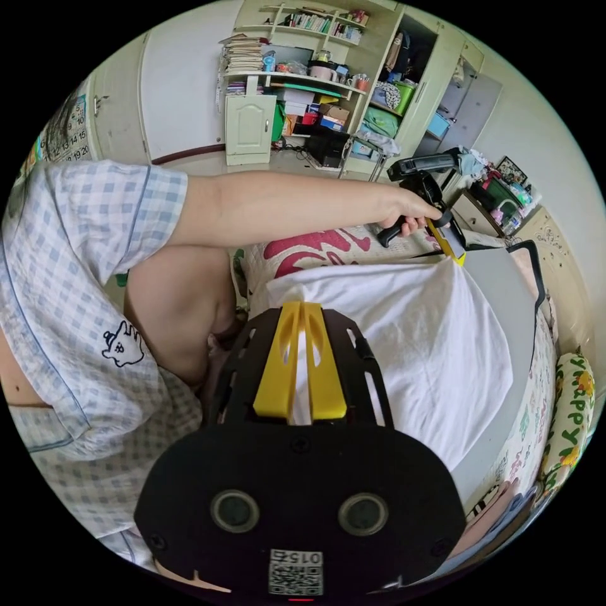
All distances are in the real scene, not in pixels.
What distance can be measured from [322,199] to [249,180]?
0.093 metres

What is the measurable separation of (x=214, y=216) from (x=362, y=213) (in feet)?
0.638

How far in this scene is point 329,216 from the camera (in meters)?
0.216

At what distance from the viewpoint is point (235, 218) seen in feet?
0.598

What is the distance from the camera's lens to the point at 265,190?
17.7 cm

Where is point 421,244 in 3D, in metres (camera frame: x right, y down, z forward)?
(0.288, -0.144, 0.351)

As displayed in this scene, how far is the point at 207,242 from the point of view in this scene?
7.77 inches

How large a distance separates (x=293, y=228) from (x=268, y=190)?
0.188 ft

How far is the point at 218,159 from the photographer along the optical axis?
5.541 ft

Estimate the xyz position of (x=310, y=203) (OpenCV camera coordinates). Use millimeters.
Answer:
(12, -124, 197)

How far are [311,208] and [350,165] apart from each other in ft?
8.454

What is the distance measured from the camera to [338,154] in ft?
5.538

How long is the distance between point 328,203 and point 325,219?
0.071ft

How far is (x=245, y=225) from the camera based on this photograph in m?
0.192

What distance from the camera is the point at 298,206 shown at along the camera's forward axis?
195 mm

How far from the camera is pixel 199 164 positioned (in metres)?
1.599

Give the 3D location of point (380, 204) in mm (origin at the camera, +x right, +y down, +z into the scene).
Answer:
(116, -146, 220)

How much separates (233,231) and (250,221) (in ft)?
0.077
